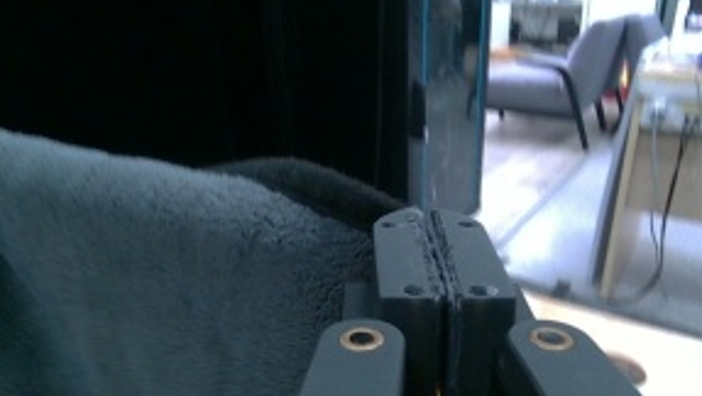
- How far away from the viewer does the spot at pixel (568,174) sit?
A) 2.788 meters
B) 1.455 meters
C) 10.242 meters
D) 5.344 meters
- A
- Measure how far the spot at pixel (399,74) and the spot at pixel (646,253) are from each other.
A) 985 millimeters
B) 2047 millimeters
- A
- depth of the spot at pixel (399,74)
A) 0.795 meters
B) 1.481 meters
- B
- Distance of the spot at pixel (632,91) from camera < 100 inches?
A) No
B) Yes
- B
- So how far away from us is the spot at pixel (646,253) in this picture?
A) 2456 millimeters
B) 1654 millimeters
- B
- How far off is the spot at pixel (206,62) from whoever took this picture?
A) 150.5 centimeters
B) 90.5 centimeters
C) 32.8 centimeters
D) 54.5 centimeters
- A
